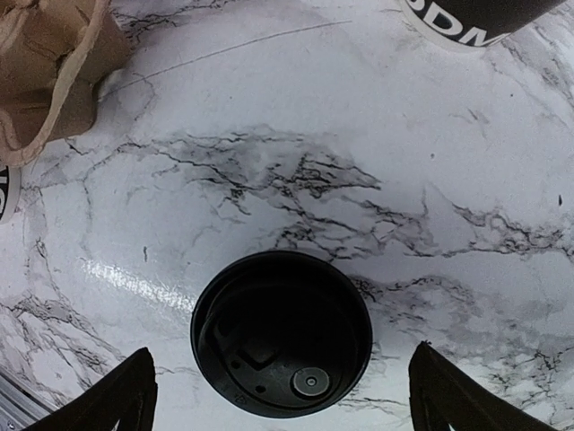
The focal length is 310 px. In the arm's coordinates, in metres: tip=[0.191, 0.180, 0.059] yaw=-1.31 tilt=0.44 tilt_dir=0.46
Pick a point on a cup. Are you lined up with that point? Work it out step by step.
Cup: pixel (457, 24)
Going straight down, the gripper lands at: (289, 333)
Gap right in the picture ≈ 0.078 m
Gap up in the picture ≈ 0.134 m
Picture right, in the arm's axes = (cos(yaw), sin(yaw)) = (cos(-1.31), sin(-1.31)) = (0.258, -0.966)
Picture up, in the arm's axes = (-sin(yaw), cos(yaw)) = (0.966, 0.258)
Move = gap right × picture right + gap up × picture up = 0.078 × (0.258, -0.966) + 0.134 × (0.966, 0.258) = (0.150, -0.041) m
Goal = tip + move = (0.191, 0.180) + (0.150, -0.041) = (0.341, 0.139) m
Distance to move = √(0.150² + (-0.041)²) = 0.156 m
Lined up (within 0.02 m)? 0.156 ≥ 0.02, so no
